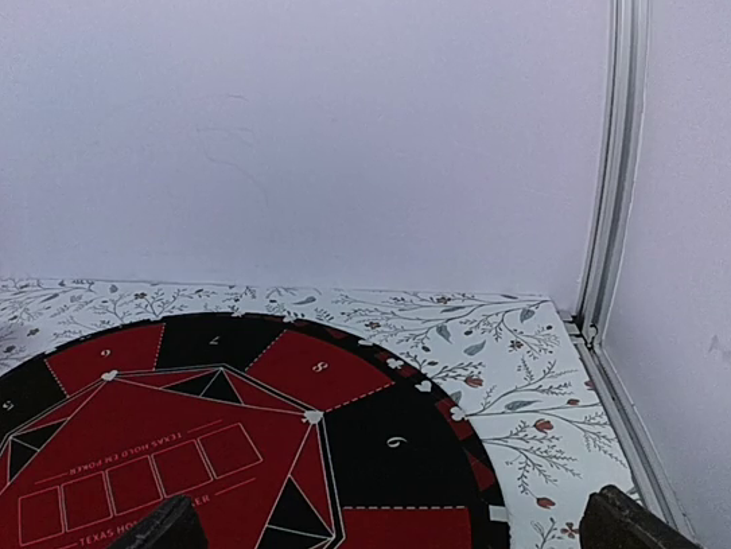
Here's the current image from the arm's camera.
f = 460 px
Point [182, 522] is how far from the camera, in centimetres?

8.6 centimetres, roughly.

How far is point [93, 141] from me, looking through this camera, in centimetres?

Close to 49.5 centimetres.

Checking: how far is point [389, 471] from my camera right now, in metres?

Looks like 0.280 metres.

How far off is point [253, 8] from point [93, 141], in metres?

I'd say 0.262 metres.

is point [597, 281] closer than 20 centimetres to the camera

No.

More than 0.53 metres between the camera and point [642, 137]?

No.

